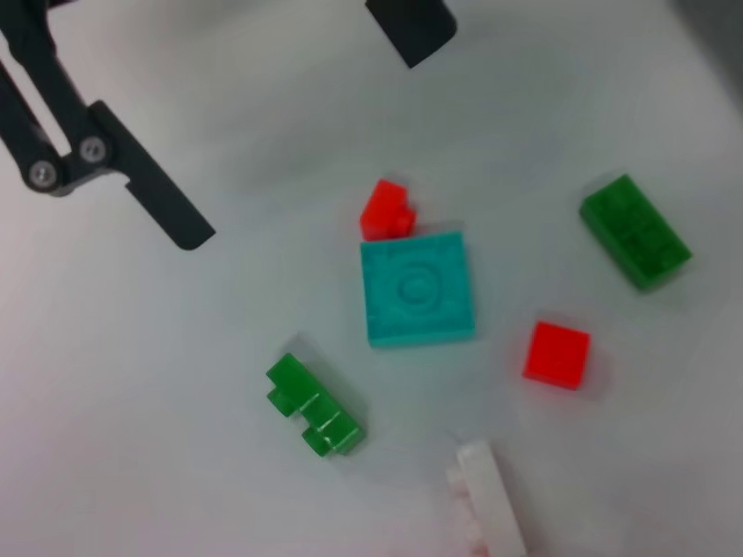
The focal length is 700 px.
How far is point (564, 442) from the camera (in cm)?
20.3
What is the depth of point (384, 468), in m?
0.205
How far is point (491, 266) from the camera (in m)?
0.220
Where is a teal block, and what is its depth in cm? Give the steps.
Pixel: (418, 289)
Endpoints: (411, 237), (422, 343)
Size in pixels = sqrt((422 - 411)^2 + (343 - 237)^2) = 107 px
True size: about 3.3 cm
Depth = focal length * true size / size in pixels = 700 * 3.3 / 107 = 21.6 cm
